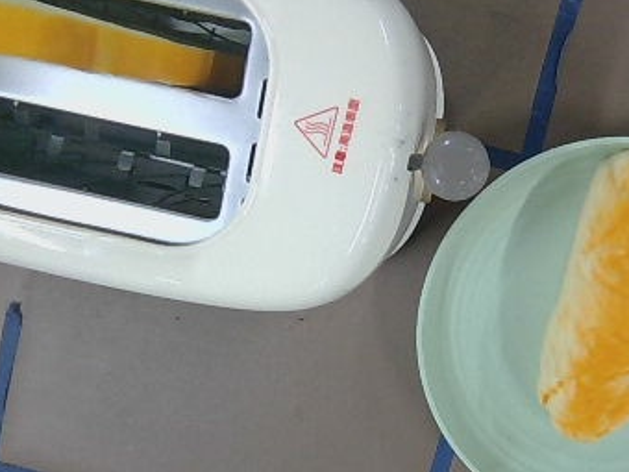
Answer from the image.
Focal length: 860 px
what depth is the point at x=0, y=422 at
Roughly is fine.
50cm
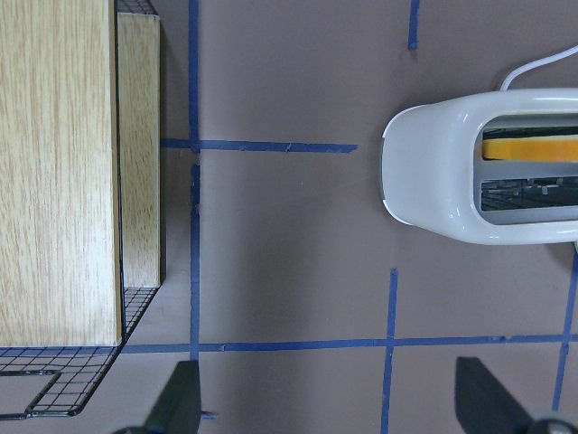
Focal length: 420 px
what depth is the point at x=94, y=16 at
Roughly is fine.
27cm
